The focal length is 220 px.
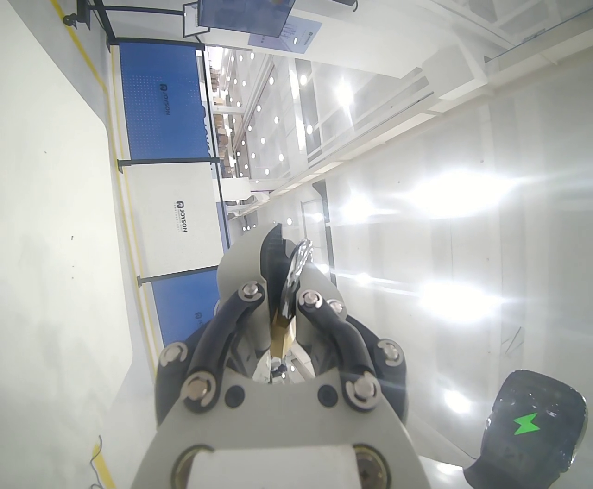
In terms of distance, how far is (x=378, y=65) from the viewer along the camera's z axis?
323.2 centimetres

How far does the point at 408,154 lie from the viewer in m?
3.65

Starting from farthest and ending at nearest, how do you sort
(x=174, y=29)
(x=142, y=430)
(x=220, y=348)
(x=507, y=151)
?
(x=507, y=151) → (x=174, y=29) → (x=142, y=430) → (x=220, y=348)

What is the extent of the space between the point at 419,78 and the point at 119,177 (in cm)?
450.4

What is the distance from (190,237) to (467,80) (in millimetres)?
4124

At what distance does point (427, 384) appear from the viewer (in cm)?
400.4

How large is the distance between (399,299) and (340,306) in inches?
186.00

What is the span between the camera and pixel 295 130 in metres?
5.00

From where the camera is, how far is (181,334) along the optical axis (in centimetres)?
292.0

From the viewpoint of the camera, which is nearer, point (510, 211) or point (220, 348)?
point (220, 348)

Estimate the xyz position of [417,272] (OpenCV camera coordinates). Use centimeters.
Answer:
(228.7, 49.9, 386.0)

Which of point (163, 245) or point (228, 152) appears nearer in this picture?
point (163, 245)

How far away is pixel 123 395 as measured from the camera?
1817 millimetres

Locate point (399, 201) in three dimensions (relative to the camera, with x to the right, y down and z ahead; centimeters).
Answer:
(197.7, -76.4, 389.2)

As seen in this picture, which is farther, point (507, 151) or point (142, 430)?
point (507, 151)

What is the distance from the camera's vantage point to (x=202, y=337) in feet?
0.25

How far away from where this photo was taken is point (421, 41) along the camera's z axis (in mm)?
2655

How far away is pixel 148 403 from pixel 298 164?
5.02m

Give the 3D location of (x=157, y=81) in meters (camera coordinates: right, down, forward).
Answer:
(-1.623, -2.021, 2.612)

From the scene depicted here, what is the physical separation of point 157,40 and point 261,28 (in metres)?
1.48

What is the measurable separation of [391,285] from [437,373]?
5.686 ft

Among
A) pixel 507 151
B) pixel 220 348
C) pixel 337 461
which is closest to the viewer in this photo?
pixel 337 461

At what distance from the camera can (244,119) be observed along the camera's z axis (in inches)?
247.54
